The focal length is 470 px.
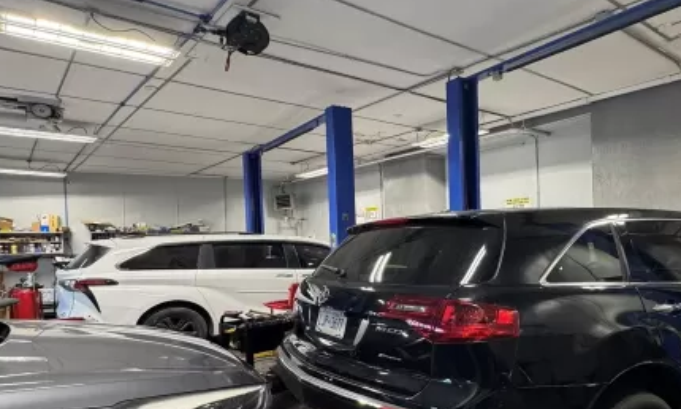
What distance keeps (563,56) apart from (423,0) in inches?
91.8

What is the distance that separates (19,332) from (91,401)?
87 centimetres

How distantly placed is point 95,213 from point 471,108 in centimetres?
1145

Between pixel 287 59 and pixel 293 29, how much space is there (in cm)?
78

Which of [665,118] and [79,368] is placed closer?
[79,368]

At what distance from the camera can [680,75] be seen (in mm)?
6378

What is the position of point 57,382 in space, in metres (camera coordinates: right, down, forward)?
(-0.81, 0.51, 1.31)

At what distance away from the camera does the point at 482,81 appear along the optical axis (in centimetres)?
680

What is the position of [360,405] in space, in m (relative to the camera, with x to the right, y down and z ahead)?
(0.09, 0.87, 1.96)

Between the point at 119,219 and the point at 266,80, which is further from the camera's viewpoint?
the point at 119,219

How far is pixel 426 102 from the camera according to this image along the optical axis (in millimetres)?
7518

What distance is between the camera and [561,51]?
5.35 m

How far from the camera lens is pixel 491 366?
5.74 feet

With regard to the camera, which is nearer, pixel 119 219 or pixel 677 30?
pixel 677 30

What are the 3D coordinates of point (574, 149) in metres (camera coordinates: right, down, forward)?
(4.49, -1.00, 9.12)

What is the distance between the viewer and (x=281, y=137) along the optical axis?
9.48 m

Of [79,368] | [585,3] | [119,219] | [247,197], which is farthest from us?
[119,219]

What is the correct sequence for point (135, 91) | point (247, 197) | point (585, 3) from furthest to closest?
point (247, 197) → point (135, 91) → point (585, 3)

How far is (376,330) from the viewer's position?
2.05 meters

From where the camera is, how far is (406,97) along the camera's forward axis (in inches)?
286

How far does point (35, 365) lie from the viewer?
4.73 ft

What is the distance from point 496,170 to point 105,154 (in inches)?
349

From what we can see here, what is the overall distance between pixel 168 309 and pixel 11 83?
3701 millimetres
